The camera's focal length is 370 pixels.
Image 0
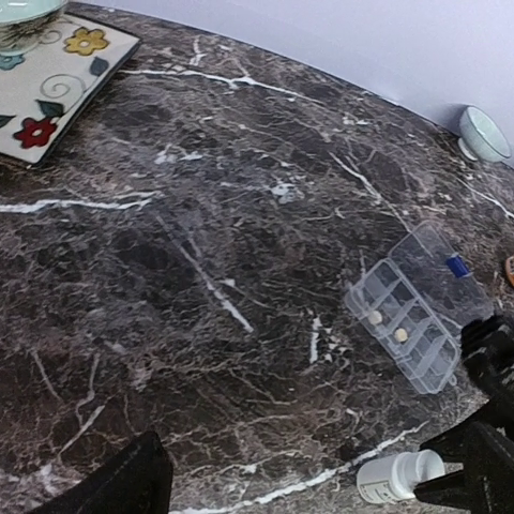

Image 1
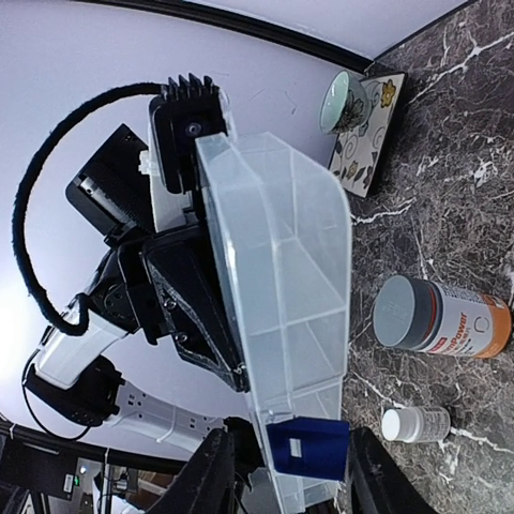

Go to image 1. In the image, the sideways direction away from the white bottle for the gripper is left.
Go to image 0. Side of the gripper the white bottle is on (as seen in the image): right
